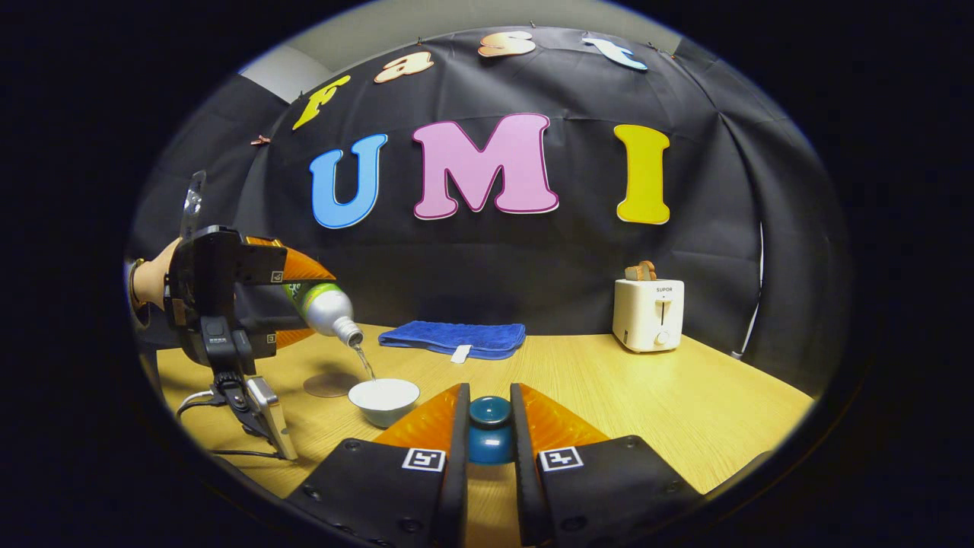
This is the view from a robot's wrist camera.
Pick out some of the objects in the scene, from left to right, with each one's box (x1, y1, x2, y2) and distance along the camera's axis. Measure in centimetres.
- brown round coaster: [304, 371, 361, 397]; 27.9 cm
- blue letter U: [309, 134, 387, 229]; 61.1 cm
- white bowl: [348, 378, 420, 429]; 19.4 cm
- blue towel: [378, 320, 525, 359]; 49.3 cm
- pink letter M: [413, 113, 559, 220]; 48.9 cm
- white toaster: [613, 279, 684, 352]; 36.0 cm
- yellow letter I: [614, 125, 670, 224]; 45.0 cm

